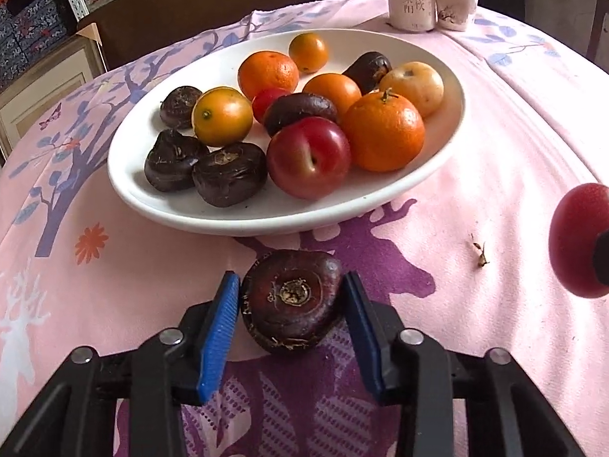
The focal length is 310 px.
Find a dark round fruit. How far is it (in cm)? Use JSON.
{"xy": [290, 288], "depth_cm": 11.5}
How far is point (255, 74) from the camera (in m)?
0.209
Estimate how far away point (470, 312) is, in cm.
11.0
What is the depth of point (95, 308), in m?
0.145
